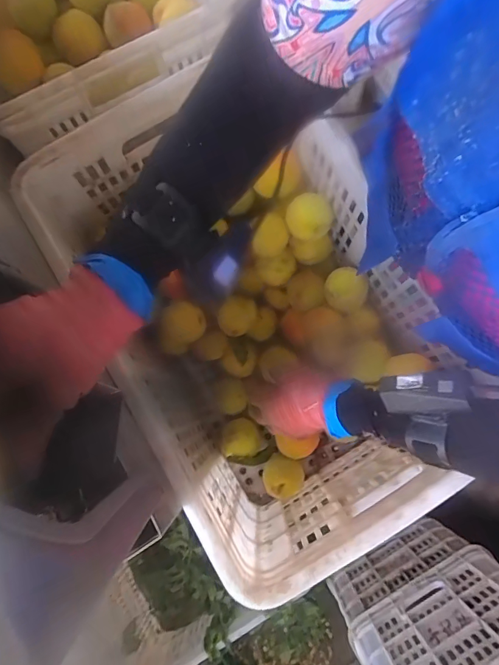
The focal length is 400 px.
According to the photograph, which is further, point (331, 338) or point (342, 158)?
point (331, 338)

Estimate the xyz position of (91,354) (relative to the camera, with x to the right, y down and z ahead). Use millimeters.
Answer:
(-101, 14, 254)

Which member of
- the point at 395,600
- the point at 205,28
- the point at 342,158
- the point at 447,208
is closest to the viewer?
the point at 447,208

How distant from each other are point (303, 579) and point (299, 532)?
9.5 centimetres

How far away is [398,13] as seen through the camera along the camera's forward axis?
221 millimetres

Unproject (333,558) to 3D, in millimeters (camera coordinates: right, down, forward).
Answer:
(76, 205, 361)

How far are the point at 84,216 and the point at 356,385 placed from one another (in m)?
0.42

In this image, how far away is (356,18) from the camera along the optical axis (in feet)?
0.73

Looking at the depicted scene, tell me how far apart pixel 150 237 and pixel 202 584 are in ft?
3.83

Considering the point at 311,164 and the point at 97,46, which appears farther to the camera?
the point at 97,46

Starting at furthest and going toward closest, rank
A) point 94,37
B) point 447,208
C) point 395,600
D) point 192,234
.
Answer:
1. point 395,600
2. point 94,37
3. point 192,234
4. point 447,208

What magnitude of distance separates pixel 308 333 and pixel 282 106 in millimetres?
333

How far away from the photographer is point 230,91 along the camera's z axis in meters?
0.30

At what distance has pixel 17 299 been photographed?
0.839 feet

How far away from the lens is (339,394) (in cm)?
40.7

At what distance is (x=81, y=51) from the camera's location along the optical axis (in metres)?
0.60

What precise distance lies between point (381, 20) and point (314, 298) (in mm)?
375

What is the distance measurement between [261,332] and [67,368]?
1.298 ft

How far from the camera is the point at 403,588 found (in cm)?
83.7

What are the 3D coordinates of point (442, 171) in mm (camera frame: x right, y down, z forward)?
(103, -86, 212)

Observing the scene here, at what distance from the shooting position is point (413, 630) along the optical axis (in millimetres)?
724

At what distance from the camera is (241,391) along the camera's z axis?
0.61m

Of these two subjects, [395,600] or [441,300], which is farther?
[395,600]
